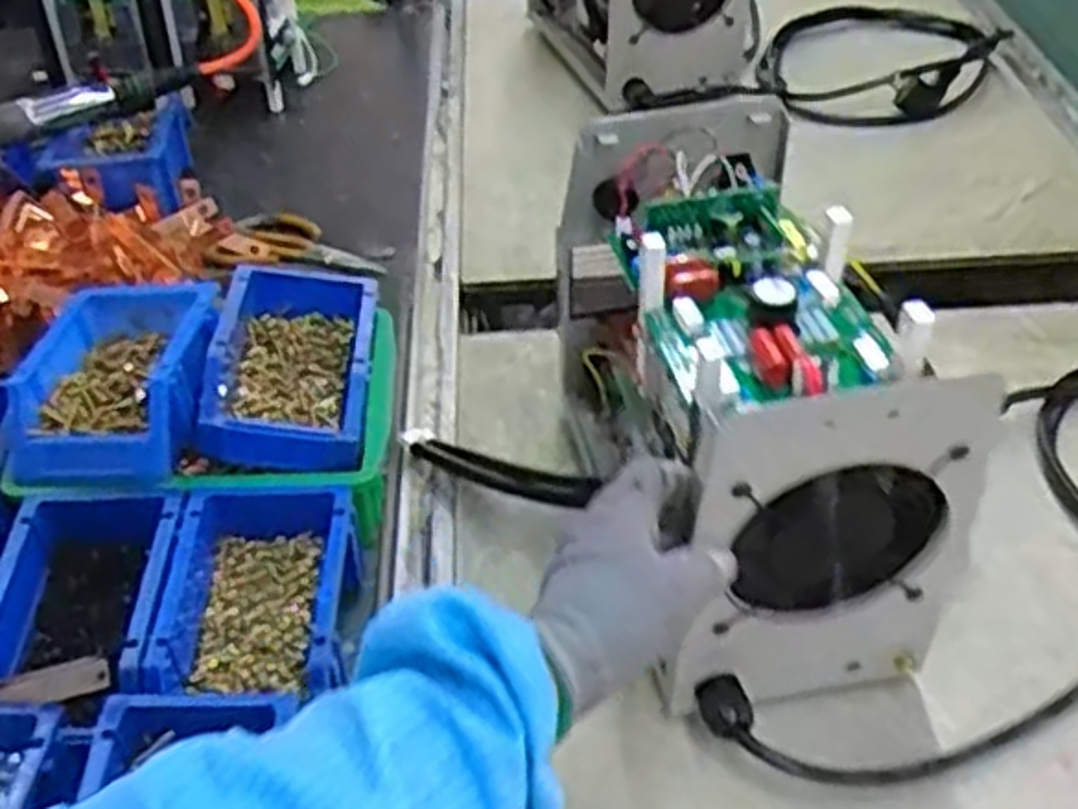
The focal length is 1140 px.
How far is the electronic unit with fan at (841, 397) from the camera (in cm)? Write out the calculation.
Edge pixels: (777, 102), (777, 700)
Actual size ≈ 35.8 cm
Apparent size = 700 - 102 = 598 px
Distance from the camera = focal length × actual size / apparent size = 1140 × 35.8 / 598 = 68.2 cm
